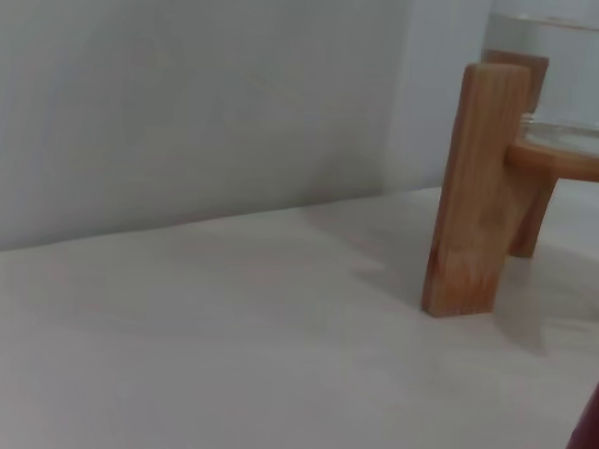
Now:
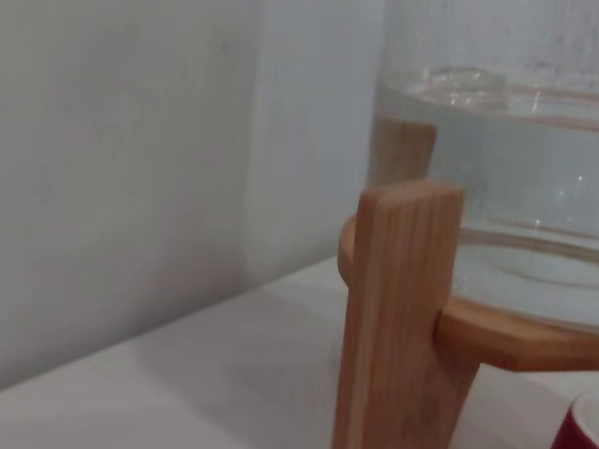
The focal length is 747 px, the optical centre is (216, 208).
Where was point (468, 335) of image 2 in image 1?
[524, 157]
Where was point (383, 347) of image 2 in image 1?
[471, 159]
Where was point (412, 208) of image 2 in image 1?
[495, 75]
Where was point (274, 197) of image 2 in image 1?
[411, 127]
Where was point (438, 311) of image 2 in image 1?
[508, 145]
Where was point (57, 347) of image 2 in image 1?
[250, 203]
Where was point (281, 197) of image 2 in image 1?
[416, 128]
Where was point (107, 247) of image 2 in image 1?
[290, 139]
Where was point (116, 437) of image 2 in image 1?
[292, 246]
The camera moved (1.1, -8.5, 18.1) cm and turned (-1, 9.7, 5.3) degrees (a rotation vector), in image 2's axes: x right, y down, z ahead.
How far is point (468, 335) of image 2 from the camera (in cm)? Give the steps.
Same point in image 1: (524, 157)
Lens distortion: small
Without the rotation = (524, 157) rotated by (1, -9.7, -5.3) degrees = (379, 126)
Parallax in y = 126 − 335 = -209 px
Pixels from centre = 126 − 208 = -82 px
Depth = (focal length × move down − pixels from centre × move ahead) / parallax = (747 × (-8.5) − (-82) × 18.1) / (-209) = (-6349.5 − (-1484.2)) / (-209) = -4865.3 / (-209) = 23.3 cm
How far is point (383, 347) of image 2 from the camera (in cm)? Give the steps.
Same point in image 1: (471, 159)
Lens distortion: small
Without the rotation = (471, 159) rotated by (1, -9.7, -5.3) degrees = (331, 131)
Parallax in y = 131 − 347 = -216 px
Pixels from centre = 131 − 208 = -77 px
Depth = (focal length × move down − pixels from centre × move ahead) / parallax = (747 × (-8.5) − (-77) × 18.1) / (-216) = (-6349.5 − (-1393.7)) / (-216) = -4955.8 / (-216) = 22.9 cm
